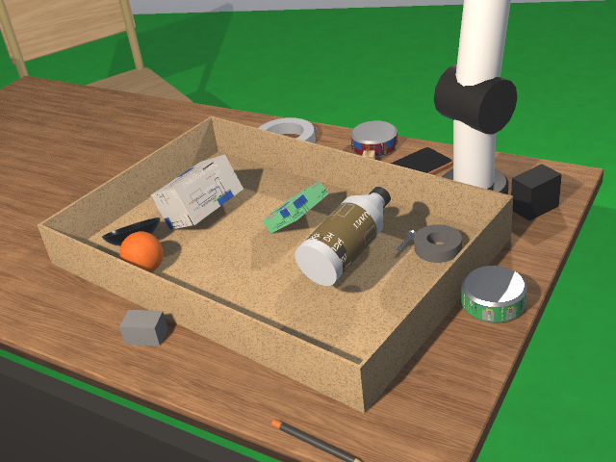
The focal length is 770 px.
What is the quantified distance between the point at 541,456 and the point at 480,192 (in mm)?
874

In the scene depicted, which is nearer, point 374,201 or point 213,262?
point 374,201

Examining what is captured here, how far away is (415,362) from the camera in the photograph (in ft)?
3.19

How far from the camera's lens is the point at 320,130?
1.51m

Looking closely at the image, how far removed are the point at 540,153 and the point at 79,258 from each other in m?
2.07

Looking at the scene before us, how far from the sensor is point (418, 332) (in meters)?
0.97

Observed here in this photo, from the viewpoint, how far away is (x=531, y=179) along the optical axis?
3.857 ft

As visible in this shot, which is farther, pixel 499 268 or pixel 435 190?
pixel 435 190

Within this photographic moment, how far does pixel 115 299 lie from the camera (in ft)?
3.75

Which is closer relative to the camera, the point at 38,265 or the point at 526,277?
the point at 526,277

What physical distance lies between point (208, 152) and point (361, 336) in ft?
1.92

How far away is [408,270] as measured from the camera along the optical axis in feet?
3.67

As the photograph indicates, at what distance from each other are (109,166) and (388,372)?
0.78 metres

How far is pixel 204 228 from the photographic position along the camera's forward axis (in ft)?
4.15

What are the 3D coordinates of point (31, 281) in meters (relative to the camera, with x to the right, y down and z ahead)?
(-0.431, 0.079, 1.203)

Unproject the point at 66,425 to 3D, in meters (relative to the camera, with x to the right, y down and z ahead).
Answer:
(-0.272, 0.219, 0.869)

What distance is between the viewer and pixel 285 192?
4.365 feet
